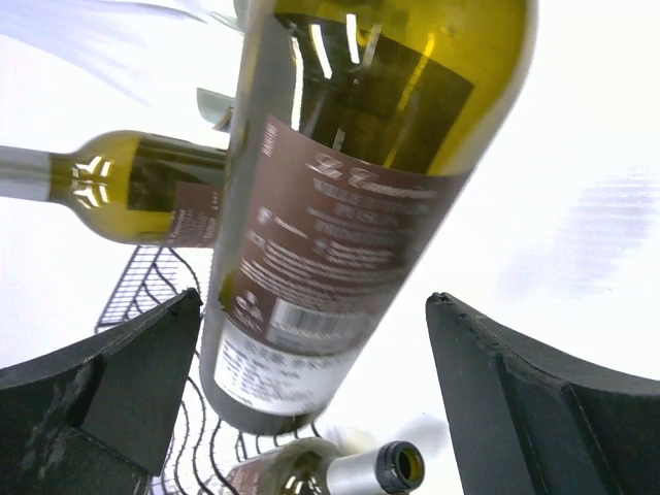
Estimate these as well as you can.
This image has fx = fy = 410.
Next: the bottle at 138,188 or the dark label at 340,224, which is closer to the camera? Use a full sentence.

Looking at the bottle at 138,188 and the dark label at 340,224, the camera sits closer to the dark label.

Could a parallel gripper set to 3.5 cm close around the dark label at 340,224? Reply YES or NO.

NO

